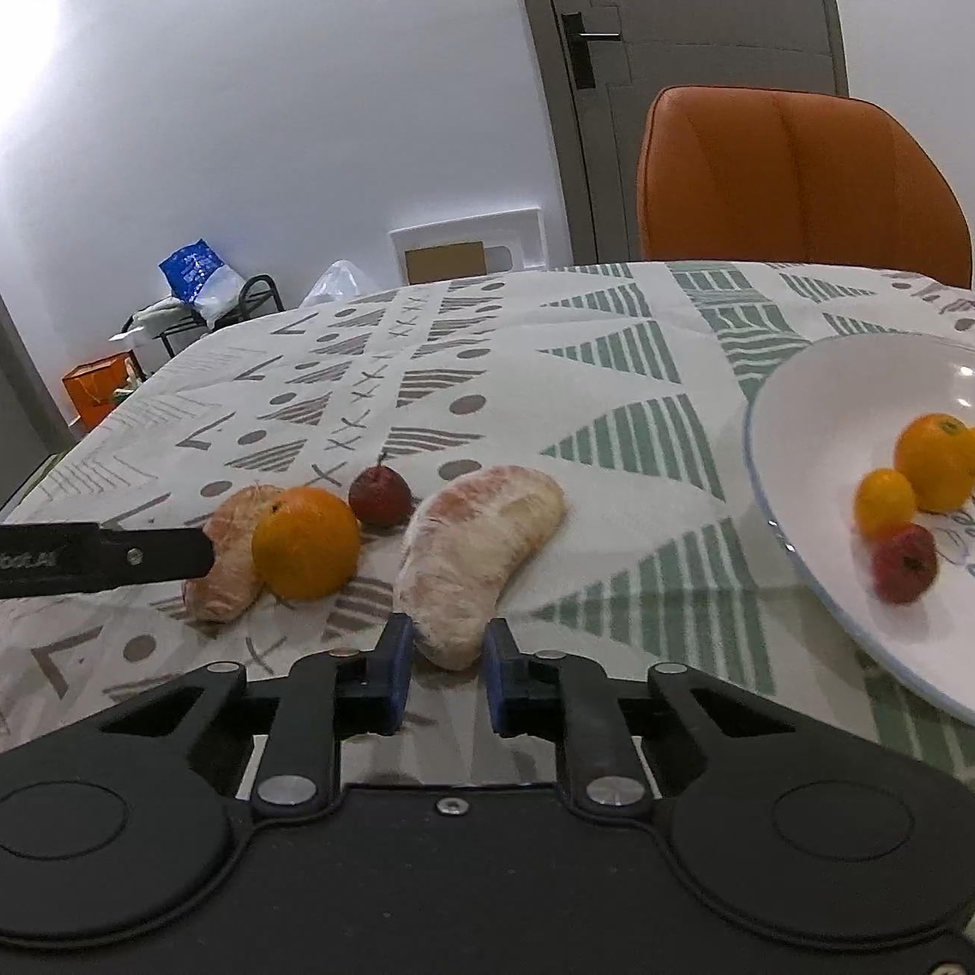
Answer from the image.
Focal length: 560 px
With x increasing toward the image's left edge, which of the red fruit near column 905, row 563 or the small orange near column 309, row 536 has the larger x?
The small orange
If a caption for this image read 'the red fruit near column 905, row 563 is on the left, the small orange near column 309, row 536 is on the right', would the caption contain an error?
Yes
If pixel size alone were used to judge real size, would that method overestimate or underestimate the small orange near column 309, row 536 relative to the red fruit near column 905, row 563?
Underestimate
